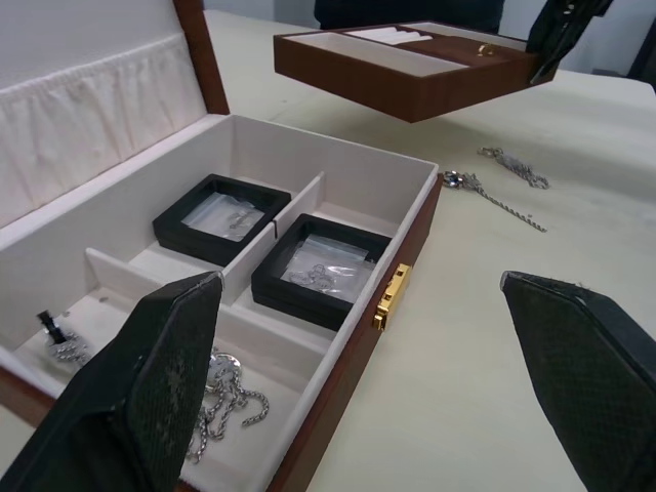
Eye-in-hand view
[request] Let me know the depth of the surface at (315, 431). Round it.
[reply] The depth is 14 centimetres.
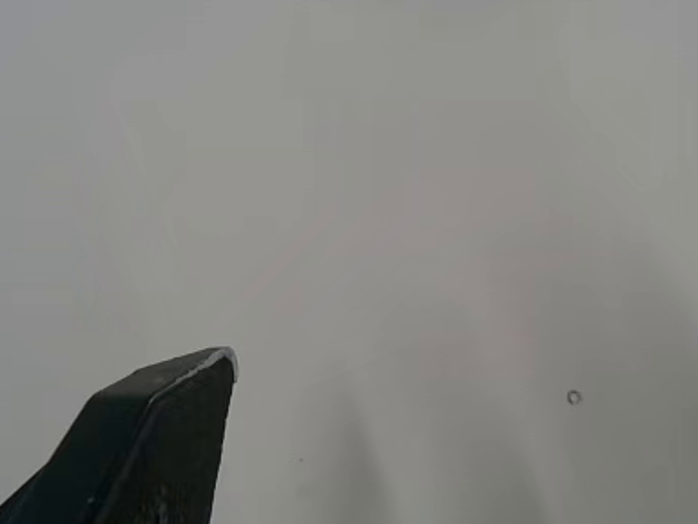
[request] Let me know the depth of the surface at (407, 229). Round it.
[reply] The depth is 18 centimetres.
